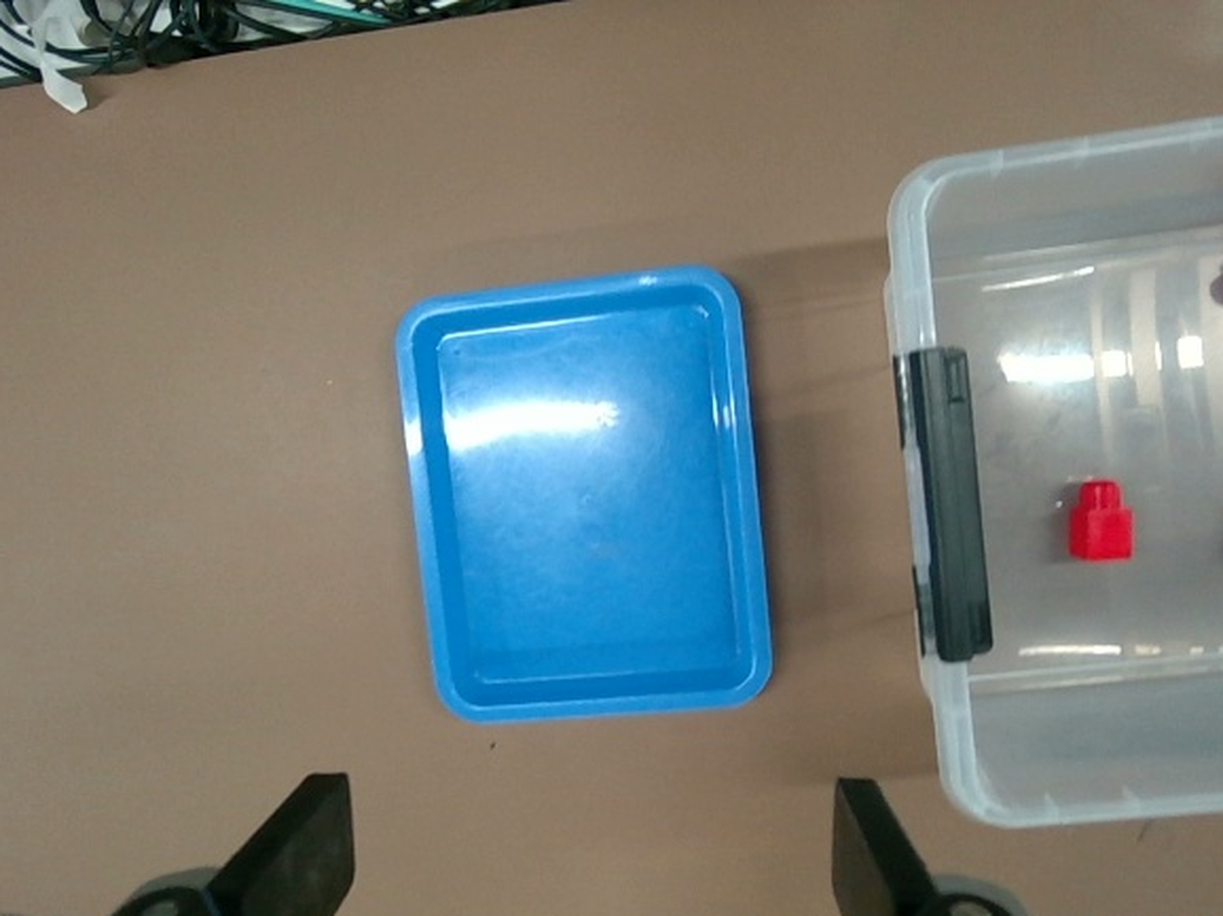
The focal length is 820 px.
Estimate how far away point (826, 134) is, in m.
0.612
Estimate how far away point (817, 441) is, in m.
0.631
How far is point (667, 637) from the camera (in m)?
0.653
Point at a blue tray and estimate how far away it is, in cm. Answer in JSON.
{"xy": [578, 411], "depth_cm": 64.4}
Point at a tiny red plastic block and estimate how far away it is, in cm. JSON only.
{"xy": [1099, 519], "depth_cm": 57.9}
